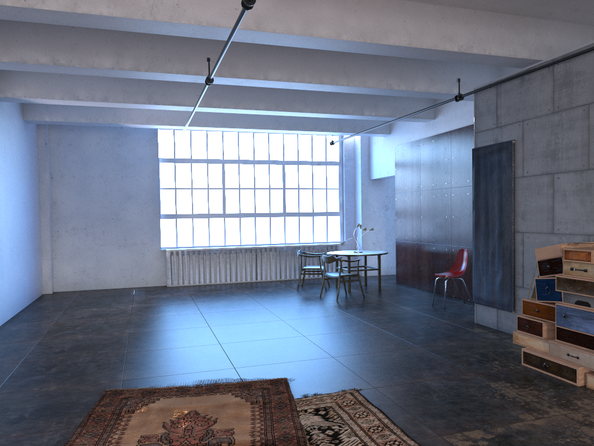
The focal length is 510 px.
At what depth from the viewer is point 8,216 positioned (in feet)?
27.6

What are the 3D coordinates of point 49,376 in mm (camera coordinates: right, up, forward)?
(-2747, -1442, 5231)

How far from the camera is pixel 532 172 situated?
6268 millimetres

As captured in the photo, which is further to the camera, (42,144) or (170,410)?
(42,144)

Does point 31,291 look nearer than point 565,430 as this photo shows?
No

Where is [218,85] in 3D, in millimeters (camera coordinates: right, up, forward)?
(-1725, 2569, 8858)

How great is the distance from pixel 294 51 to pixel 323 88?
27.2 inches

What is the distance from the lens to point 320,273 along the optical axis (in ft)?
35.8

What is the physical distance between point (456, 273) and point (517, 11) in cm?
428

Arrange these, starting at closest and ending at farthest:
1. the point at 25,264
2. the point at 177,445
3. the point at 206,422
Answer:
the point at 177,445, the point at 206,422, the point at 25,264

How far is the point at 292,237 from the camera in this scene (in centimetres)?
1318

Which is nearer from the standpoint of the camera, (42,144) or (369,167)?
(42,144)

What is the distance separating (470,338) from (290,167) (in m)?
7.71

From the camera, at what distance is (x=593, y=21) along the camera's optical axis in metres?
6.47

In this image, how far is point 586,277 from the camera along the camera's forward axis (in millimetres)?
4611

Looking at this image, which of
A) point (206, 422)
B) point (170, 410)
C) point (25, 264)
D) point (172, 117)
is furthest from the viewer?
point (172, 117)

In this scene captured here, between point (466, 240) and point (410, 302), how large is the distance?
1.52 metres

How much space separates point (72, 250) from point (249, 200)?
13.7ft

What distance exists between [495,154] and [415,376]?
3.38 meters

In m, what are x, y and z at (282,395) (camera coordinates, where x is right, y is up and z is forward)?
(-0.31, -1.38, 4.40)

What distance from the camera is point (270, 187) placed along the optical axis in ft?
42.5

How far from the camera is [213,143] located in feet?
40.9

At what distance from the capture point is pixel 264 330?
719 cm
